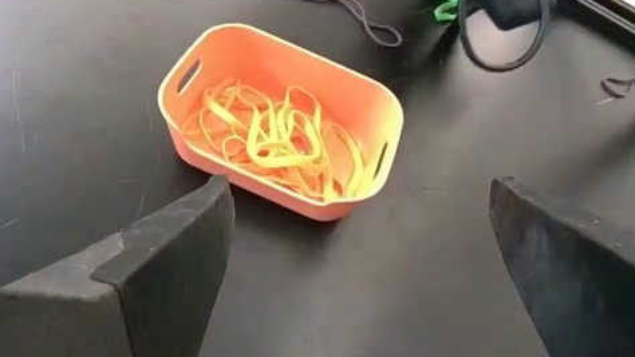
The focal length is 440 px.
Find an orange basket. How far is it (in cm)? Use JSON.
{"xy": [236, 51], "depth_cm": 33.1}
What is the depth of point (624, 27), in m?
0.54
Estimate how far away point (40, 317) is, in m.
0.04
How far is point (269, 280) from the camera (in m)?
0.27
